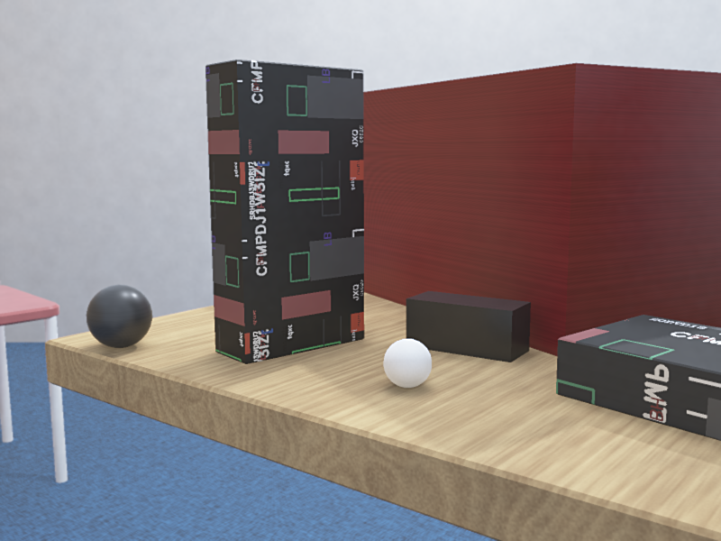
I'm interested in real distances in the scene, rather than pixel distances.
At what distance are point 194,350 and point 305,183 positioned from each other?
125mm

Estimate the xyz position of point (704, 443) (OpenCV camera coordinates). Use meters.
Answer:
(0.145, 0.073, 0.321)

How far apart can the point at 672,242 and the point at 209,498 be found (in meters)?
1.593

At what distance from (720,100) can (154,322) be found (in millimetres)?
411

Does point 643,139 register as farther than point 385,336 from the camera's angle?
No

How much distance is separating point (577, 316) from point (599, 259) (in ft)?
0.122

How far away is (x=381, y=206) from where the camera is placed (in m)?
0.622

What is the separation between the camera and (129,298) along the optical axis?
0.465 metres

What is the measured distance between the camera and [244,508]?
179.9 cm

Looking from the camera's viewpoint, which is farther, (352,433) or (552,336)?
(552,336)

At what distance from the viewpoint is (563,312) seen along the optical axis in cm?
44.7

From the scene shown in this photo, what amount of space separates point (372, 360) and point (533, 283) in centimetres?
11.1

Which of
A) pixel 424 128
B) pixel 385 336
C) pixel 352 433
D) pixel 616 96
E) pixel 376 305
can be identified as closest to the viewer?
pixel 352 433

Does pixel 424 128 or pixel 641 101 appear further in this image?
pixel 424 128

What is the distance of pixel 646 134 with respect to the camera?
45.8cm

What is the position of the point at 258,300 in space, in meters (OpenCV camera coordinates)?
(-0.059, 0.017, 0.440)

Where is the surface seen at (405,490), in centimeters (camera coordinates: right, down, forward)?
(1.9, 9.4, 32.4)

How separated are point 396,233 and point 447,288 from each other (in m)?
0.079

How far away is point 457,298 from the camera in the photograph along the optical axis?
47.6 cm

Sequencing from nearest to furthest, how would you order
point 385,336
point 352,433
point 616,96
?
1. point 352,433
2. point 616,96
3. point 385,336

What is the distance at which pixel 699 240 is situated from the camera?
0.494 m

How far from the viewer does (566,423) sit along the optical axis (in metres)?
0.345

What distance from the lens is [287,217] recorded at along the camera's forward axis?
446 millimetres
